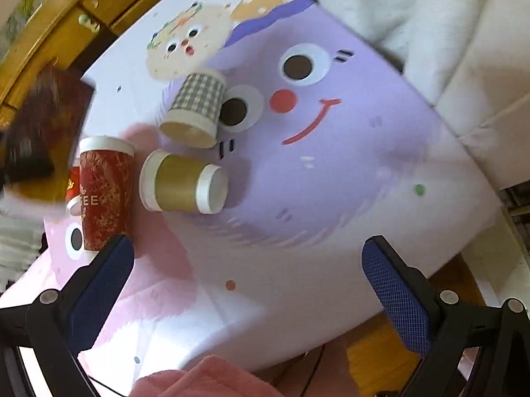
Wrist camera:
Query: If the photo is cropped starting at the upper edge, would the checked cup near column 198, row 105 be removed before the gold cup near column 182, row 186?
(A) yes (B) no
Result: A
Query: Does nudging the red coffee cup near column 106, row 191 on its right side, as the camera sees it, move it closer or farther, relative to the checked cup near column 198, row 105?
(A) closer (B) farther
Result: B
Query: Would the left-right distance between the red coffee cup near column 106, row 191 and the checked cup near column 198, row 105 start shrinking if the red coffee cup near column 106, row 191 rolled toward the left of the picture?
(A) yes (B) no
Result: B
Query: In a coordinate system for this image where y increases upward, would the red coffee cup near column 106, row 191 get a higher y value than the checked cup near column 198, row 105?
(A) no (B) yes
Result: A
